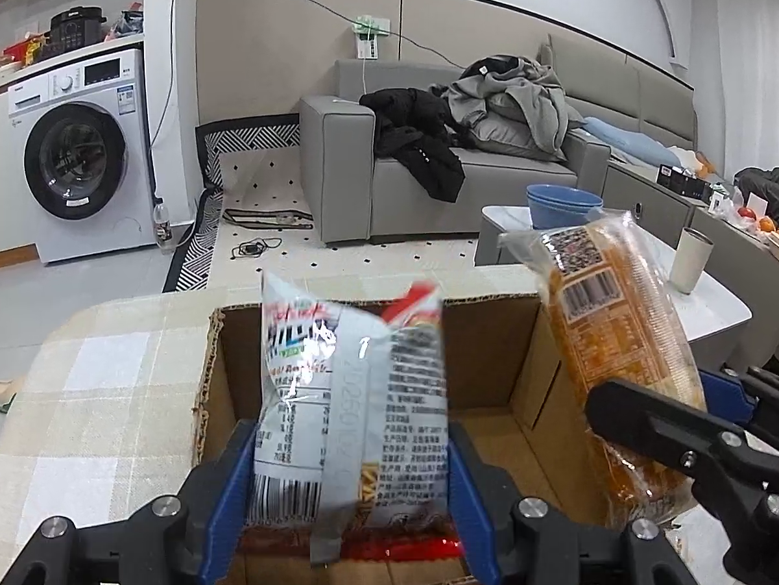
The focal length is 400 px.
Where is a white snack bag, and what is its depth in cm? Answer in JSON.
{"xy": [353, 427], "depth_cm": 10.4}
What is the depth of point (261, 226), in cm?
208.9
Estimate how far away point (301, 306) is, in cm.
11.4
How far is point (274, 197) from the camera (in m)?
2.334
